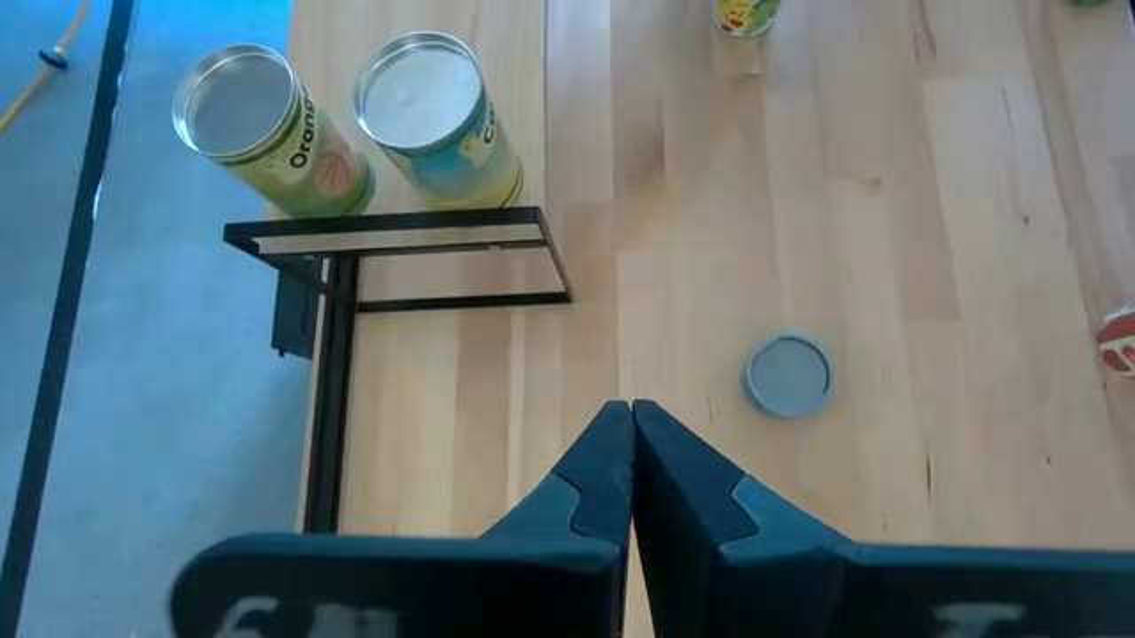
* **the can @ (x=250, y=121) physical width:** 5.7 centimeters
* **the can @ (x=250, y=121) camera depth:** 30.2 centimeters
